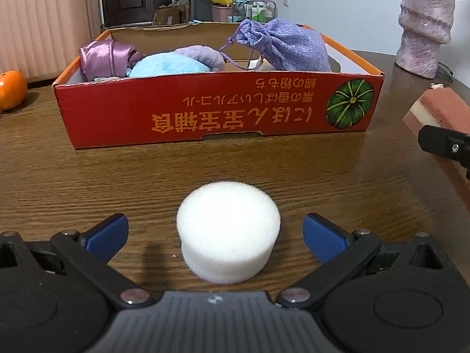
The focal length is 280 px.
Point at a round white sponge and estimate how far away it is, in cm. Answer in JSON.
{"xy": [229, 223], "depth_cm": 14.7}
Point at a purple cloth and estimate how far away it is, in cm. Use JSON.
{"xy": [106, 58], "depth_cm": 25.9}
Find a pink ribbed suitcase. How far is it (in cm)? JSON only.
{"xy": [24, 13], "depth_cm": 30.5}
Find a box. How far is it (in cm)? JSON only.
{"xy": [182, 106], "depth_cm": 23.7}
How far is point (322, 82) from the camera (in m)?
0.239
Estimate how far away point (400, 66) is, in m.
0.508
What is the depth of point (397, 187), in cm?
21.3
